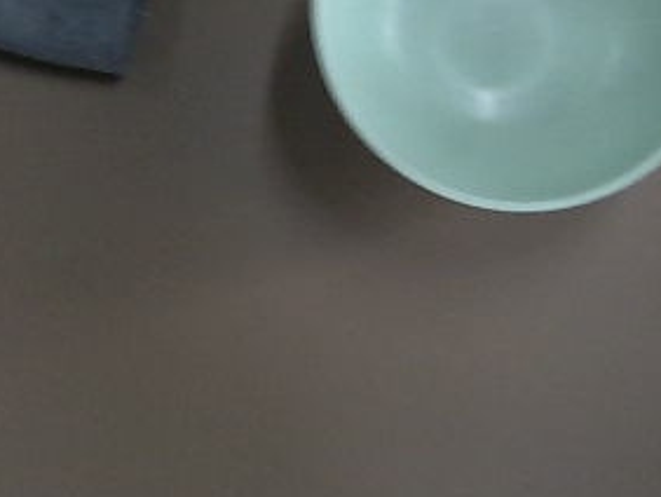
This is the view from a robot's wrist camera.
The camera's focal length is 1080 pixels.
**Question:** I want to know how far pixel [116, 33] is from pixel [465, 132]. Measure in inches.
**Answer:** 5.1 inches.

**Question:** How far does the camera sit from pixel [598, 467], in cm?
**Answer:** 40.6 centimeters.

